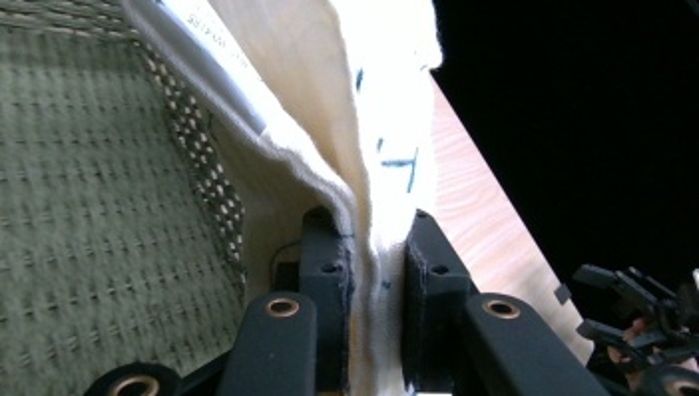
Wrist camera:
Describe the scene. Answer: A black two-jaw gripper pinches a cream-white piece of fabric with some dark markings on it. To the left is a green woven surface with a patterned edge, and to the right is a light wood-grain surface. The background at the upper right is black, with some dark mechanical parts at the lower right.
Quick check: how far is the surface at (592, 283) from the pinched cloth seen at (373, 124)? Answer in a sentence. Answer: From the surface at (592, 283) to the pinched cloth seen at (373, 124) it is 54.5 cm.
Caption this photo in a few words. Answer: Gripper pinching cream-white fabric
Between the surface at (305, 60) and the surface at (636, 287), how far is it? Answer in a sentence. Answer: The direct distance between the surface at (636, 287) and the surface at (305, 60) works out to 56.5 cm.
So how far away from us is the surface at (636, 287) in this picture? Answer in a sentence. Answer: Looking through the camera, the surface at (636, 287) is about 51.8 cm away.
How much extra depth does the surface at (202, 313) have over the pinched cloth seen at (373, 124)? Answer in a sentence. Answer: The front-to-back separation from the pinched cloth seen at (373, 124) back to the surface at (202, 313) is 17.1 cm.
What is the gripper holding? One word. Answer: Cloth
